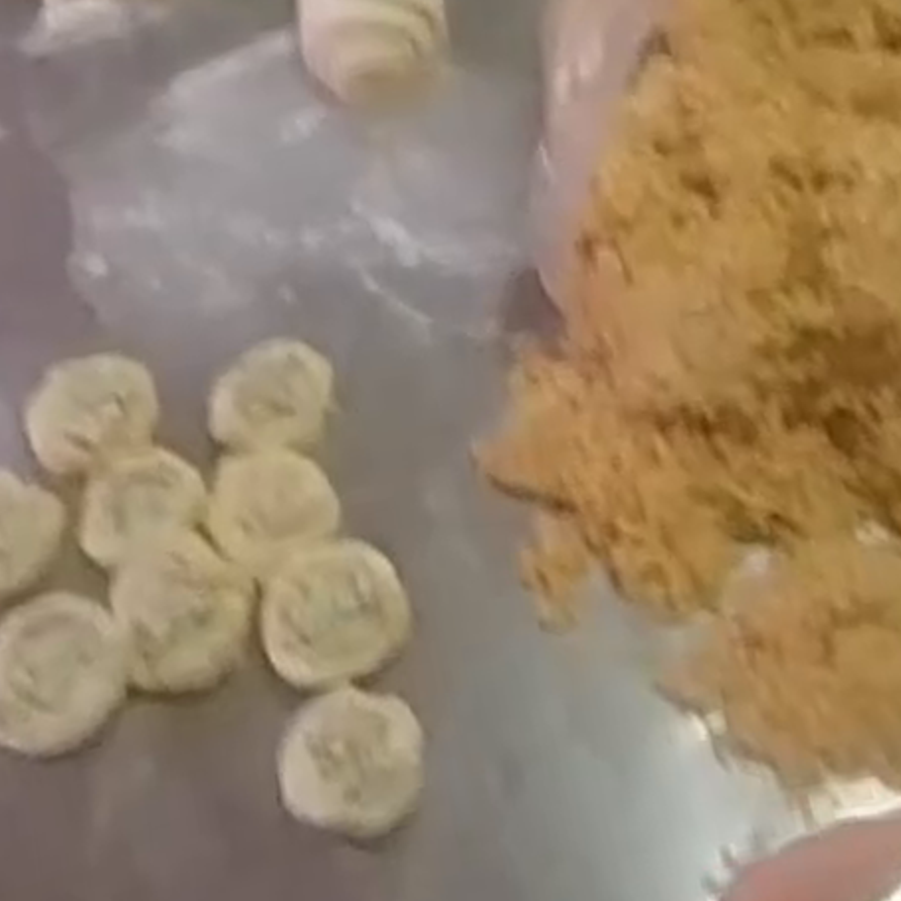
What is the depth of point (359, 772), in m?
0.520
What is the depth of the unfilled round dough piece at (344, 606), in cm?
56.4
